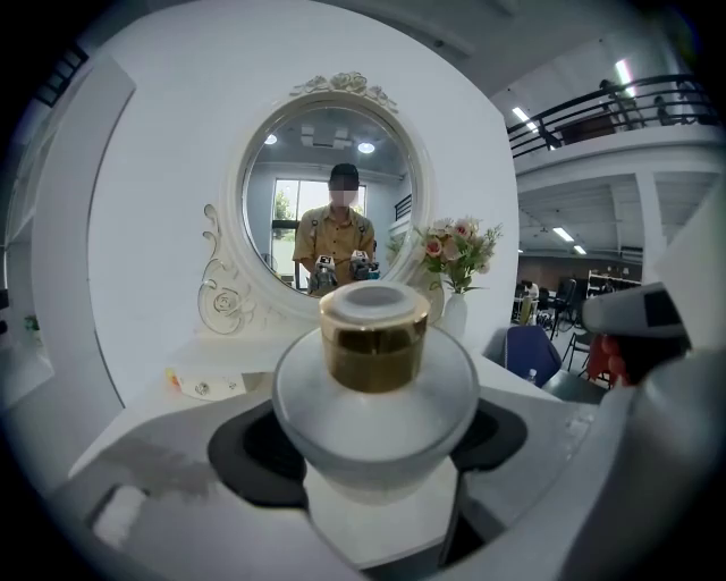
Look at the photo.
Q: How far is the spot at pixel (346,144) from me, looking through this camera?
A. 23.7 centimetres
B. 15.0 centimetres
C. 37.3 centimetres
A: C
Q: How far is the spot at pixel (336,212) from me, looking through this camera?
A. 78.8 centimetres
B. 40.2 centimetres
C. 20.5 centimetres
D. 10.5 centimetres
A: B
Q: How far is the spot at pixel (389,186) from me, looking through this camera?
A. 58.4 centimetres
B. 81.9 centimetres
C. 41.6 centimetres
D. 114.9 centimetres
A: C
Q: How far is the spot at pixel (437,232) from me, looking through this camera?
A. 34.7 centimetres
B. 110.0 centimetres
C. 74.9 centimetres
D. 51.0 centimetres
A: A
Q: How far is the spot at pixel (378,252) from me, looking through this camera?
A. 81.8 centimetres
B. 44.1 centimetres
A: B
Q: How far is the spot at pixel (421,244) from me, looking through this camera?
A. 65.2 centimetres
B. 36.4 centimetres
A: B
